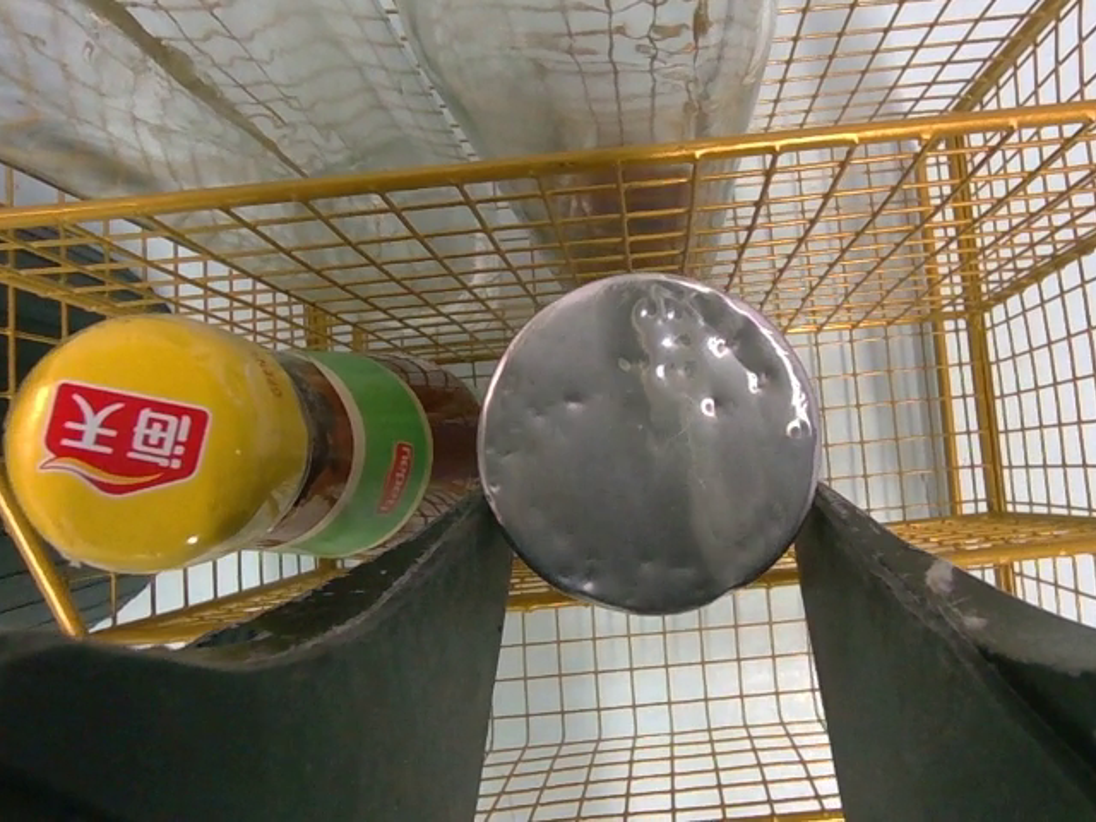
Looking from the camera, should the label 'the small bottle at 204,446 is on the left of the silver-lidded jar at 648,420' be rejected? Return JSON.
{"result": "no"}

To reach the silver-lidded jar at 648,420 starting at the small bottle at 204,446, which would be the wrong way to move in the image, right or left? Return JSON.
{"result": "left"}

